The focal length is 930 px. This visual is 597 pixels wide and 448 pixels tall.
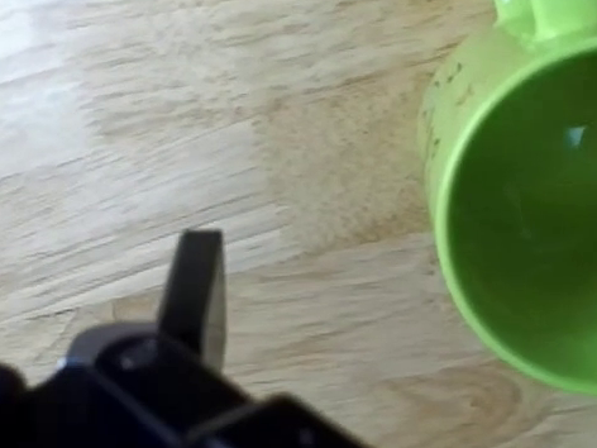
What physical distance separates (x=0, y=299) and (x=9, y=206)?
0.034m

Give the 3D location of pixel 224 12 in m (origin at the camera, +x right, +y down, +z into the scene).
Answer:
(-0.024, -0.068, 0.294)

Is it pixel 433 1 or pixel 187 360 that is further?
pixel 433 1

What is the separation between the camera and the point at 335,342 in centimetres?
32.6

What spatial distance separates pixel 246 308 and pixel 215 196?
0.135ft

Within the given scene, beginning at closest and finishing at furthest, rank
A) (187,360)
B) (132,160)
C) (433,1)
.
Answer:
(187,360)
(433,1)
(132,160)

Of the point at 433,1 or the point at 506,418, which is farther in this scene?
the point at 506,418

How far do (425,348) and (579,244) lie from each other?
2.57 inches

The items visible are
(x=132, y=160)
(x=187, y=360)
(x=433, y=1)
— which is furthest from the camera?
(x=132, y=160)

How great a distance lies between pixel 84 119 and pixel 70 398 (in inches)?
8.03

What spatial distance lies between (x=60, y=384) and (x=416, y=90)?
0.659 feet

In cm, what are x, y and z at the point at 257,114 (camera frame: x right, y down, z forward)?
(-1.4, -3.6, 30.4)

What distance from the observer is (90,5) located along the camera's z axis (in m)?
0.296

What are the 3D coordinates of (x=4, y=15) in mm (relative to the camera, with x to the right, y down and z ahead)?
(-96, -68, 299)

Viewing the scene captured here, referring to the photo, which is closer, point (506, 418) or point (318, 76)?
point (318, 76)

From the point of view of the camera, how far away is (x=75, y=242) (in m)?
0.322

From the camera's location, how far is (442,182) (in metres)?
0.208

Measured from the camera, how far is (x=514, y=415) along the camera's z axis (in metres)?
0.331

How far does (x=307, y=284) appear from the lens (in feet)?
1.052

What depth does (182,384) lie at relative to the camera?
0.111m

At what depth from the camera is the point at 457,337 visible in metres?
0.323

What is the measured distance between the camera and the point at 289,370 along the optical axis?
0.331 metres

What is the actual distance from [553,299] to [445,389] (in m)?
0.078
